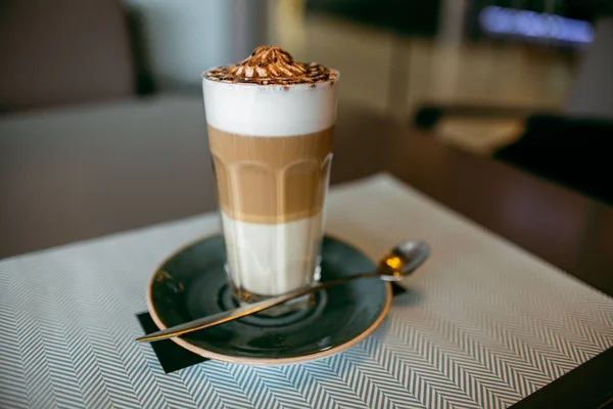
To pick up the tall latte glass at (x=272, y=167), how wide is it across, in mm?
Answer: roughly 72 millimetres
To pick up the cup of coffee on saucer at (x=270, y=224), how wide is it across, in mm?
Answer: roughly 128 millimetres
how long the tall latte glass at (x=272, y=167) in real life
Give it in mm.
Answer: roughly 166 millimetres
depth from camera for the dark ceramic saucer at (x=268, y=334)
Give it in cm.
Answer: roughly 43.1 centimetres
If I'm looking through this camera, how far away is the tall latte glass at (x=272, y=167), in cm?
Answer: roughly 45.0 centimetres
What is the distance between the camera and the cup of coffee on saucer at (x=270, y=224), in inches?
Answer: roughly 18.6 inches
